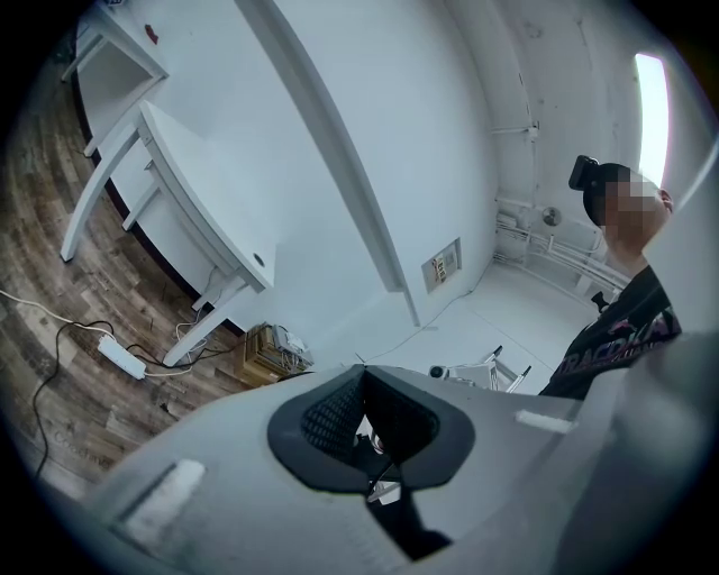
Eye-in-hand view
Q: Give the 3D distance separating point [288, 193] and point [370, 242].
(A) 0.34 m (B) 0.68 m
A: B
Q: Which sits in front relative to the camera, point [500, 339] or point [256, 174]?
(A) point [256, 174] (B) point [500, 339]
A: A
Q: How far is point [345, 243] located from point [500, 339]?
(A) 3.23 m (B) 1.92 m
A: B
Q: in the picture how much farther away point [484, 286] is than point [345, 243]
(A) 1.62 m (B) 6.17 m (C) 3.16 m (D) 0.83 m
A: D
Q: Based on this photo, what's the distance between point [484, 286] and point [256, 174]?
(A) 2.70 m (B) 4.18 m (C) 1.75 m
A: A
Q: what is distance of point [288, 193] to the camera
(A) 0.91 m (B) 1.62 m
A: A
